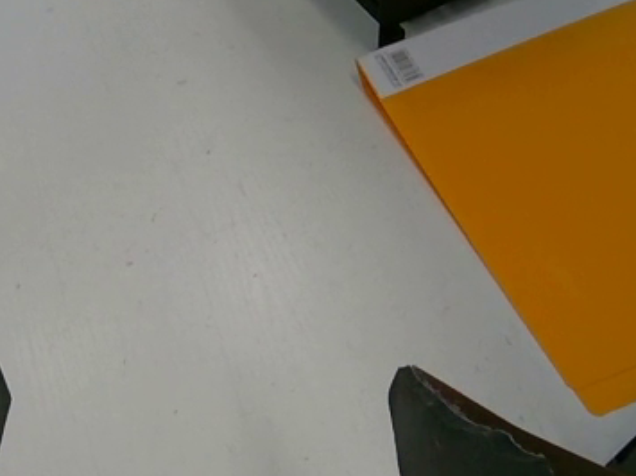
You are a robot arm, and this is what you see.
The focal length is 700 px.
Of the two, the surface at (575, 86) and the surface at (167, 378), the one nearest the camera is the surface at (167, 378).
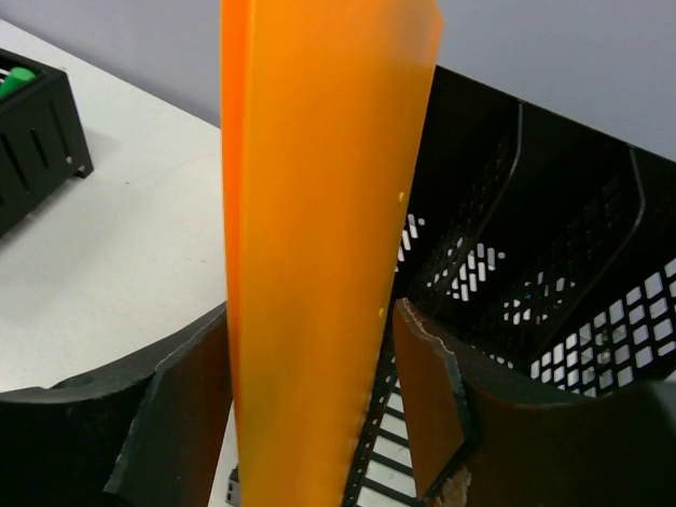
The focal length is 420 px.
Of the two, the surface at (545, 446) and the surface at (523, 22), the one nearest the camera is the surface at (545, 446).
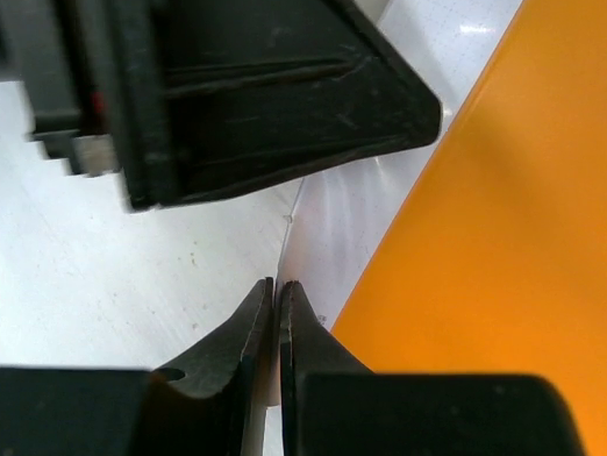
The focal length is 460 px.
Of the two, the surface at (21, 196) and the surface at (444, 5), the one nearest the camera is the surface at (444, 5).
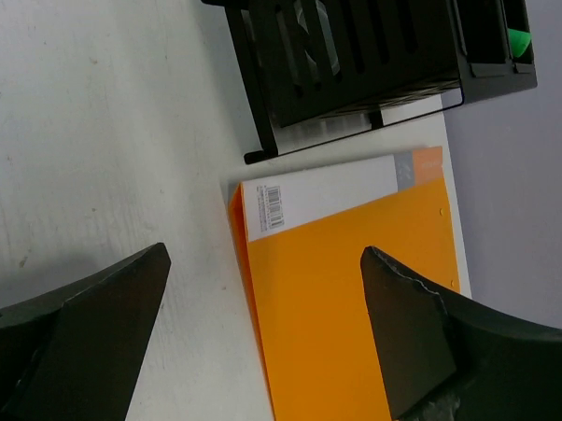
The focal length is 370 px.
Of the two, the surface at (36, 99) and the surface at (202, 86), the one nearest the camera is the surface at (36, 99).
